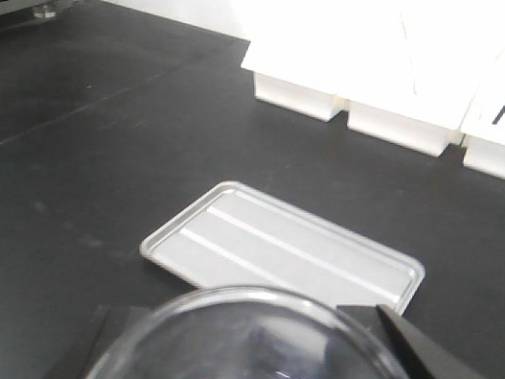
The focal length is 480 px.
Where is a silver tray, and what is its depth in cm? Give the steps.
Location: (240, 235)
Opposite edges: (175, 216), (401, 313)
Apparent size = √((401 − 175)² + (313 − 216)²) = 246 px
Physical size ≈ 23.5 cm
Distance = focal length × physical size ÷ apparent size = 480 × 23.5 ÷ 246 = 45.9 cm
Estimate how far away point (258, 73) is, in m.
0.695
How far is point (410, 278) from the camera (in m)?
0.443
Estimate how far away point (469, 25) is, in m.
0.710
